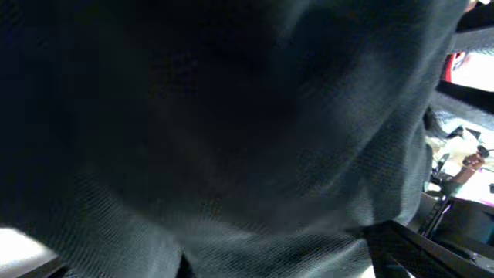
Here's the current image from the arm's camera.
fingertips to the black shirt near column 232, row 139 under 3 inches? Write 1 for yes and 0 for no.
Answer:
1
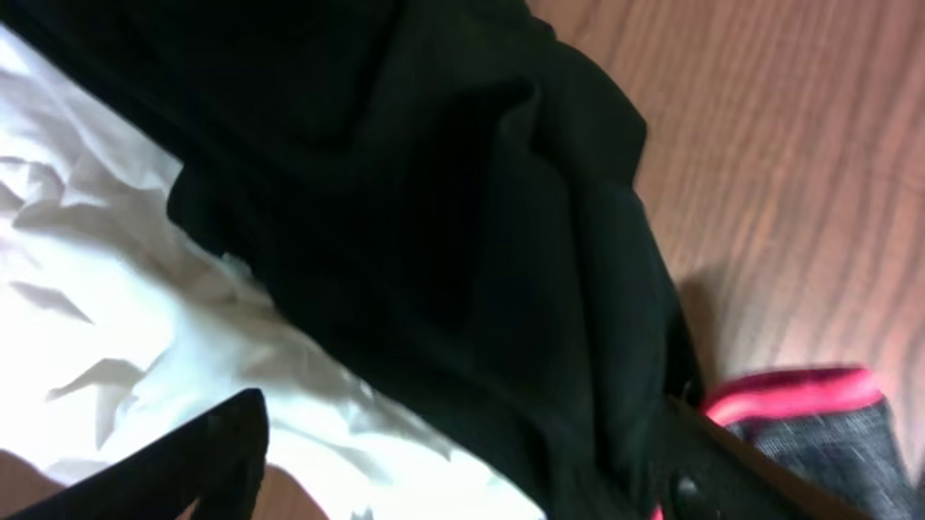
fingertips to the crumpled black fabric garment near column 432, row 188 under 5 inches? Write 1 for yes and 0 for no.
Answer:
1
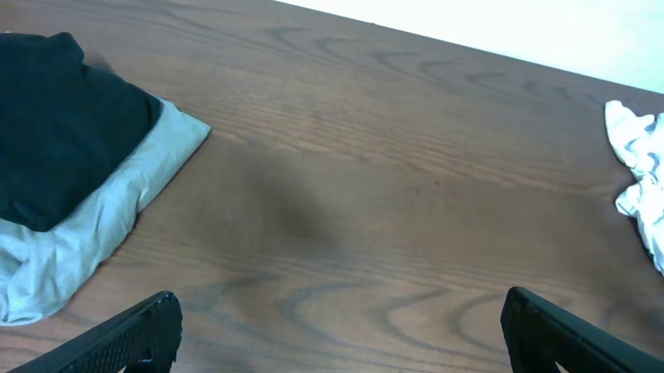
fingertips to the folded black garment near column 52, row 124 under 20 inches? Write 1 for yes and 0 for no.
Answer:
1
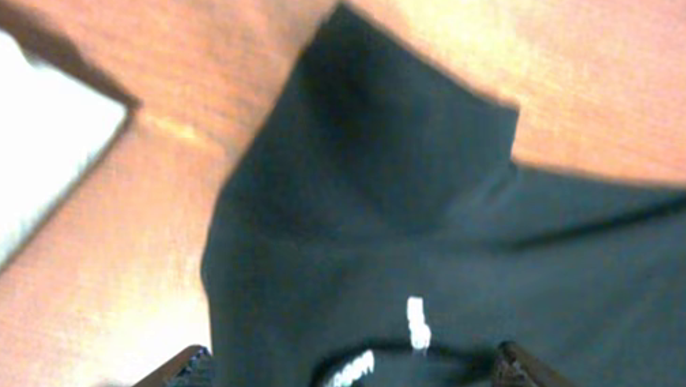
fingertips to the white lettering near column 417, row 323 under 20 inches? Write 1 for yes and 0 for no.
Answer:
1
